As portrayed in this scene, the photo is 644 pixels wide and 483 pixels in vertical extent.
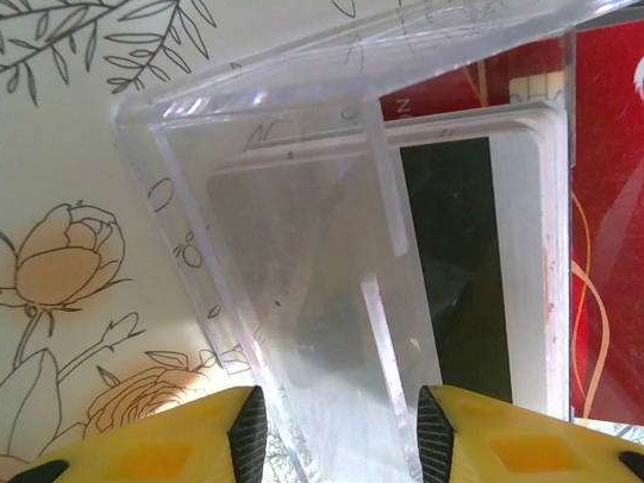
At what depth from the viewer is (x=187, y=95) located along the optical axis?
0.085m

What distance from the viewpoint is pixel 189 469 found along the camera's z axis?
0.200ft

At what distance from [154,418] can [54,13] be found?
0.065 metres

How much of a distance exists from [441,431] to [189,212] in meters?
0.060

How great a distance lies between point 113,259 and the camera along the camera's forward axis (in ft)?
0.279

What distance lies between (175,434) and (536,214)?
0.062 meters

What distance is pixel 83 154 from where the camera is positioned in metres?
0.078

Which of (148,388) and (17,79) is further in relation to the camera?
(148,388)

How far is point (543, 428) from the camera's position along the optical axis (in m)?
0.069

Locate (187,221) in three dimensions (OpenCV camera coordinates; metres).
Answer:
(-0.026, -0.004, 0.091)

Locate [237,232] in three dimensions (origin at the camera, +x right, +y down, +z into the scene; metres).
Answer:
(-0.016, -0.002, 0.090)

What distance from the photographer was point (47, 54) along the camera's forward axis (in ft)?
0.234

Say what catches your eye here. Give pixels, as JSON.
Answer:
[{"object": "clear plastic card holder", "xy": [293, 259]}, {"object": "red card", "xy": [638, 250]}]

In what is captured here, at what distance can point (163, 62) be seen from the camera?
0.082 m

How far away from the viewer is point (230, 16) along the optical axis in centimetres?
8.6
